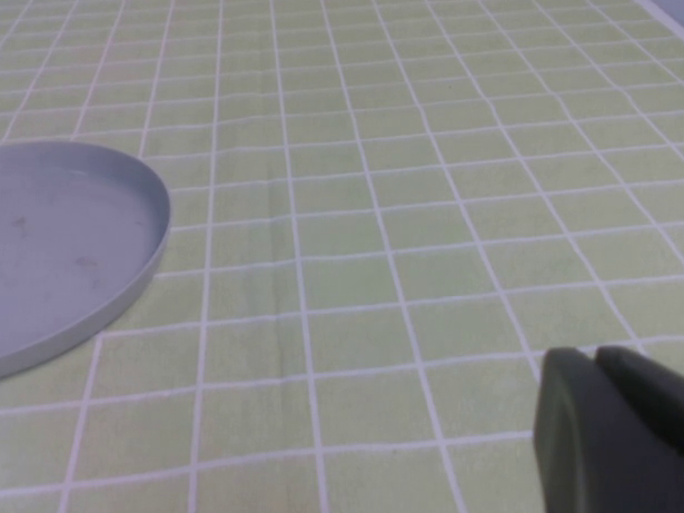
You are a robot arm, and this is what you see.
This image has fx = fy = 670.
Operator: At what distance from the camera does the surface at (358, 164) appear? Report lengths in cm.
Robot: 44.9 cm
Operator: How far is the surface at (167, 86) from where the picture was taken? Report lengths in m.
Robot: 0.552 m
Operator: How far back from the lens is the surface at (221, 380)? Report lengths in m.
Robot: 0.307 m
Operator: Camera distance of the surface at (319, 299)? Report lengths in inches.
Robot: 13.7 in
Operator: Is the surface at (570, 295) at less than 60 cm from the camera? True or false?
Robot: true
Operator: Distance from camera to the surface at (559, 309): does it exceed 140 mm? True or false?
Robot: true
